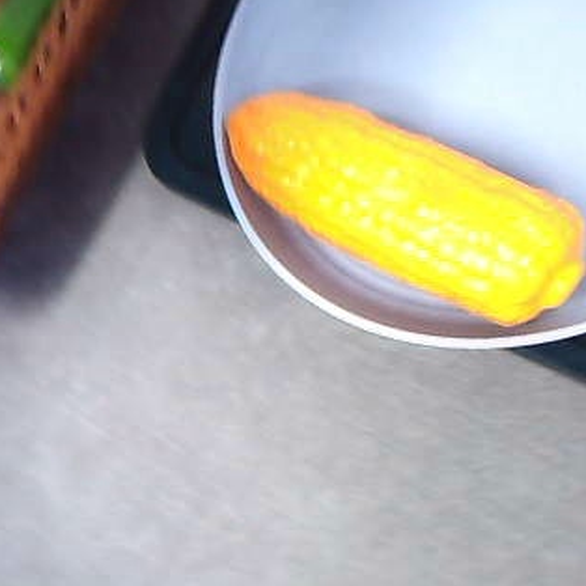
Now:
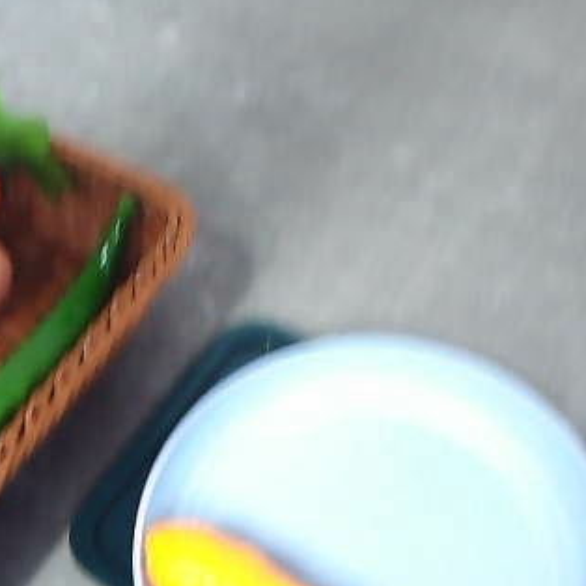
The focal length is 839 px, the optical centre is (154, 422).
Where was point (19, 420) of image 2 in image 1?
[58, 12]
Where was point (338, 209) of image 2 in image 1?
out of view
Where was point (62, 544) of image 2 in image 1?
[138, 163]
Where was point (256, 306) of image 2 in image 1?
out of view
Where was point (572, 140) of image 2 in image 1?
out of view
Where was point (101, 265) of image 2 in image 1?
out of view
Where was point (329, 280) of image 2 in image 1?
out of view
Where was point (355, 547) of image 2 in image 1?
[479, 90]
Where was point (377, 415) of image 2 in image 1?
out of view
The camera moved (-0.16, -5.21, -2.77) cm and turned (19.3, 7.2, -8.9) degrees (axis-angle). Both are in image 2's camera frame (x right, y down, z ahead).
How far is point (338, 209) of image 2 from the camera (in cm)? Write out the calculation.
Same point in image 1: out of view, so can't triangulate
Depth by eye ≈ 49.2 cm
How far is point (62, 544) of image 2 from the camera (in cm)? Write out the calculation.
Same point in image 1: (138, 163)
Lens distortion: small
With the camera's turn undone = (138, 163) rotated by (-19.3, -7.2, 8.9) degrees = (52, 444)
Disparity in y = 444 - 544 = -100 px
Pixels from centre = 444 - 422 = 22 px
Depth = (focal length * move down - pixels from centre * move ahead) / disparity = (839 * (-5.21) - 22 * (-2.77)) / (-100) = (-4371.19 - (-60.94)) / (-100) = -4310.25 / (-100) = 43.1 cm
